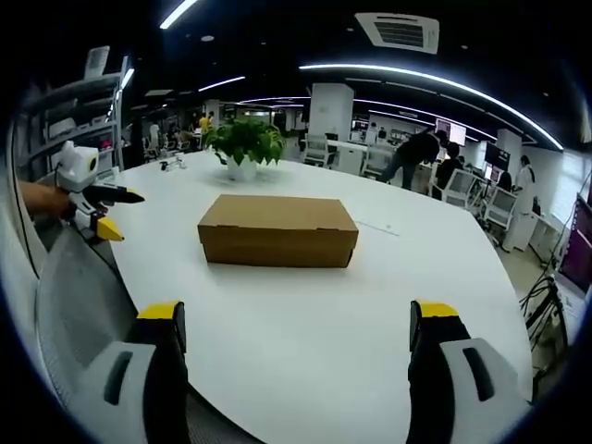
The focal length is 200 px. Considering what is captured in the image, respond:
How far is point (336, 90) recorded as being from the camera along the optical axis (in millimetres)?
4697

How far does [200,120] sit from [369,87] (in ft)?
17.886

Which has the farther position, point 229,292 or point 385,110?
point 385,110

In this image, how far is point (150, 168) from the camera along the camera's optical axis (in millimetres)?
1147

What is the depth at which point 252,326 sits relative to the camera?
252 millimetres

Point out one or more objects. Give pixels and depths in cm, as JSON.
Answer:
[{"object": "shoe box", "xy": [277, 230], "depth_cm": 33.8}]

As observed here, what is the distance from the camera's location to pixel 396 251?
0.449 metres

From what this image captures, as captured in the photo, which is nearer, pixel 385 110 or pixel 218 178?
pixel 218 178

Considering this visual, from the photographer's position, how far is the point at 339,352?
21.9cm

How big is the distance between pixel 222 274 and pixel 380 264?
1.103 ft

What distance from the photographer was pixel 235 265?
1.213ft

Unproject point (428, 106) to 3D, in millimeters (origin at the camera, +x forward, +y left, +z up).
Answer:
(4019, -3854, 3267)

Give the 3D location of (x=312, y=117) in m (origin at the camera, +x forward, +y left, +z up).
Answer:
(5.360, -0.473, 3.096)

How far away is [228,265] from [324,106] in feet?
19.316

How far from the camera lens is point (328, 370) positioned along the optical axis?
0.637 feet

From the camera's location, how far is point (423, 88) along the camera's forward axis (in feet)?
10.945

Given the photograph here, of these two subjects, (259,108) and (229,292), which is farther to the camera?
(259,108)

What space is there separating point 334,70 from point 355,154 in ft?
9.725
